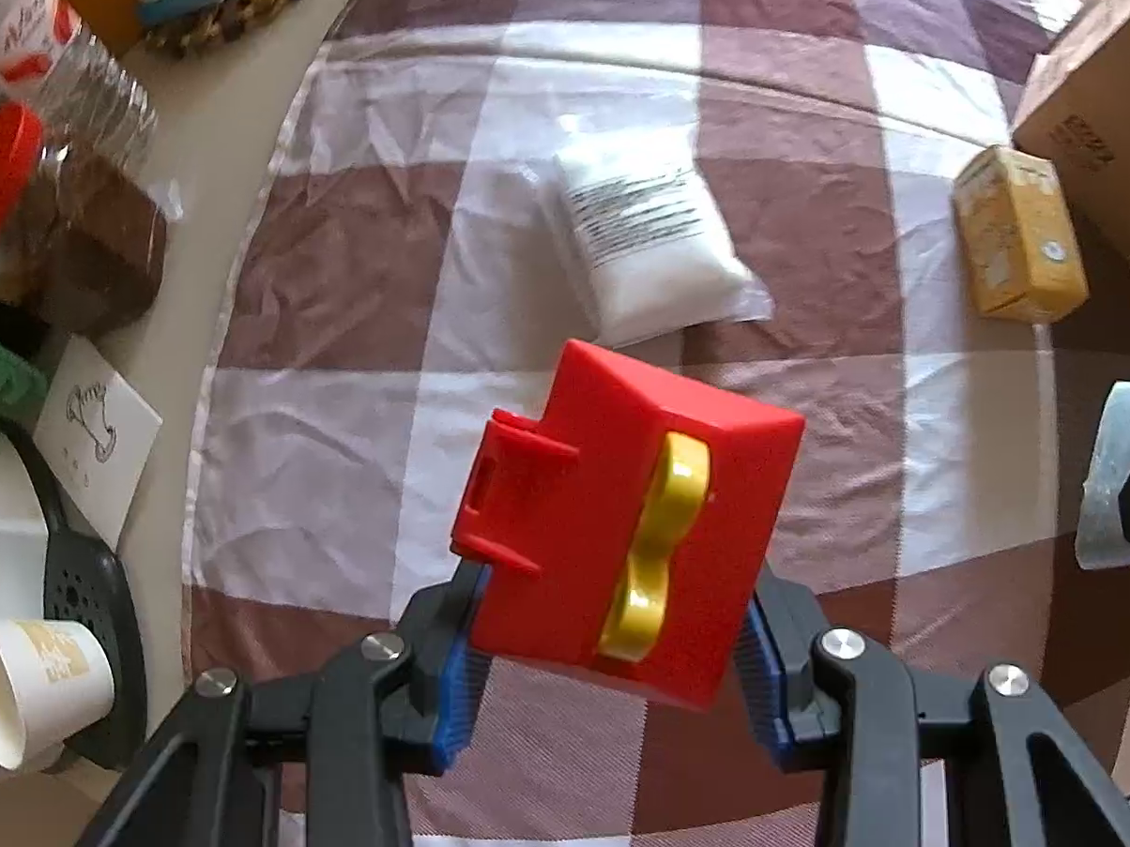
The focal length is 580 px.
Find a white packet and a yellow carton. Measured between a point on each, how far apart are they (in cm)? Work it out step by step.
White packet: pixel (657, 238), depth ≈ 21.4 cm
Yellow carton: pixel (1018, 234), depth ≈ 21.9 cm
Offset across the image ≈ 17.8 cm
Depth offset = 21.9 - 21.4 = 0.5 cm
Total distance = √(offset across the image² + depth offset²) = √(17.8² + 0.5²) = 17.8 cm
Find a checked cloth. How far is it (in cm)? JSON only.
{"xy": [629, 69], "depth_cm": 27.3}
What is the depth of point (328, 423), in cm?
22.5
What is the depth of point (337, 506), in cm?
21.8
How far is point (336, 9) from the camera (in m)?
0.279
